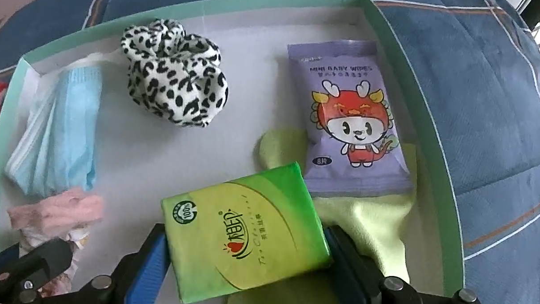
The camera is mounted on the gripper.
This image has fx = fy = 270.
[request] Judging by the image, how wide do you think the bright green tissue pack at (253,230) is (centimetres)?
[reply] Best guess: 5.9 centimetres.
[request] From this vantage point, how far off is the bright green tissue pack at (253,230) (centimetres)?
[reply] Maybe 10.2 centimetres.
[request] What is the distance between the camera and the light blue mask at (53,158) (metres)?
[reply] The light blue mask at (53,158) sits about 0.136 metres away.
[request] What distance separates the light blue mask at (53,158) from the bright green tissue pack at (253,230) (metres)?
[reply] approx 0.126 metres
